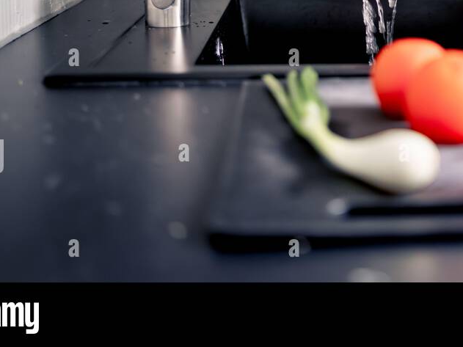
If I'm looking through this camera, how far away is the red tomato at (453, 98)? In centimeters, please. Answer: 85.1 cm.
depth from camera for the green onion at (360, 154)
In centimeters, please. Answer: 79.6 cm.
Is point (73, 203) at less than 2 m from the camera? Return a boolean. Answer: True
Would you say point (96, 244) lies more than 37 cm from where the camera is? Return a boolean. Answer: True
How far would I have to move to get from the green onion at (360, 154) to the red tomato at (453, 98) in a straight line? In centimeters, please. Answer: 9.1 cm.
